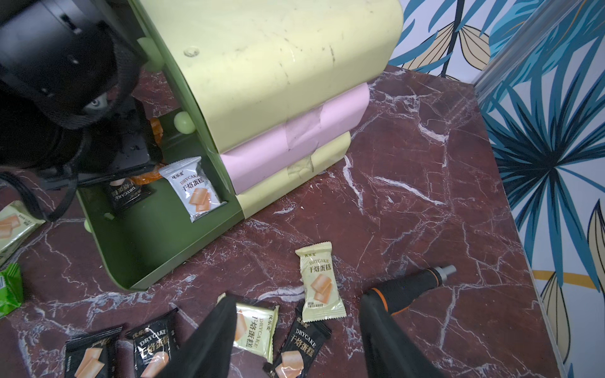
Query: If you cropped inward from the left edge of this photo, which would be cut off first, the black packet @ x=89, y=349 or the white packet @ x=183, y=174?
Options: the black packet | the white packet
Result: the black packet
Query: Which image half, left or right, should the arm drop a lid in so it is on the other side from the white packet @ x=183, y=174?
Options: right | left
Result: right
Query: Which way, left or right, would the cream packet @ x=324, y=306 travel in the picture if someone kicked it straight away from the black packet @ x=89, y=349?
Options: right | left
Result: right
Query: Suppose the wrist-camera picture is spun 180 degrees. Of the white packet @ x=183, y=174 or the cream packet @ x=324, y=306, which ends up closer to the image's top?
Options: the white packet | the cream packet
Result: the cream packet
